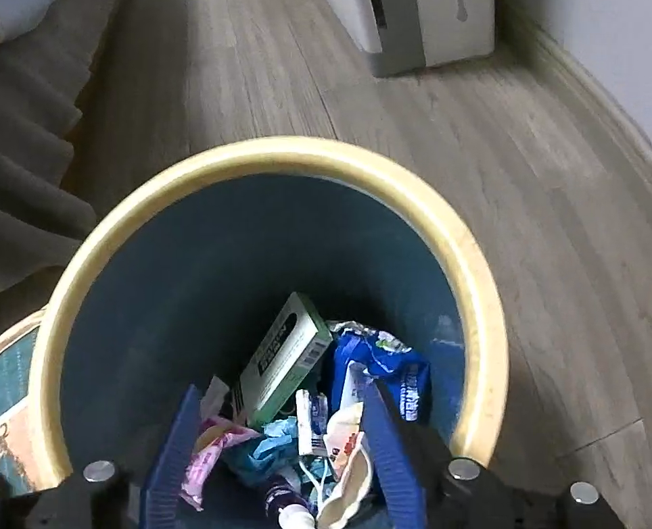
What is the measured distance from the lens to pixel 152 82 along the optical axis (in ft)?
2.714

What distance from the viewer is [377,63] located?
2.053 feet

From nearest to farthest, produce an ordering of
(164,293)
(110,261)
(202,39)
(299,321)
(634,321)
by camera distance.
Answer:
1. (110,261)
2. (164,293)
3. (299,321)
4. (634,321)
5. (202,39)

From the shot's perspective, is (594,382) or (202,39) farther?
(202,39)

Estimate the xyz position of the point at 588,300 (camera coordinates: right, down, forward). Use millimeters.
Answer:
(303, 36, 408)

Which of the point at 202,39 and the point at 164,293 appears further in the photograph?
the point at 202,39

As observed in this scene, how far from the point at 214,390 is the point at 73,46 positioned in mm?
752

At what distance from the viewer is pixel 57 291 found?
0.739 ft

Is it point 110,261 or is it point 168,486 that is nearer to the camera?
point 168,486

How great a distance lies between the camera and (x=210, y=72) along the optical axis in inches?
30.71

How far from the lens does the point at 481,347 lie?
16.0 cm

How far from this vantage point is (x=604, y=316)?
0.395 meters

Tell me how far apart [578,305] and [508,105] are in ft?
1.074

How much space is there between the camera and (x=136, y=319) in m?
0.269

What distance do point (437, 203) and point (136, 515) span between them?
177mm

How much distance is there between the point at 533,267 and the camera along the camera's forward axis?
1.451 ft

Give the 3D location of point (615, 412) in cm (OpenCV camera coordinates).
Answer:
(31.4, 14.8, 34.4)

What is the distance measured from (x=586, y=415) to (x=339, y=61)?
2.201 ft

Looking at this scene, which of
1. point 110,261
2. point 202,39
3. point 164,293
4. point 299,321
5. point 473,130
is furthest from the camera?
point 202,39

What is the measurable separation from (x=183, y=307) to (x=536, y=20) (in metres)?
0.666

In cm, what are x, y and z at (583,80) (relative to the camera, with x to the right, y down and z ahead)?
(37.7, -26.9, 47.5)

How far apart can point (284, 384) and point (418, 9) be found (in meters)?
0.563

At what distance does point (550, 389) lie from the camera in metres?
0.375
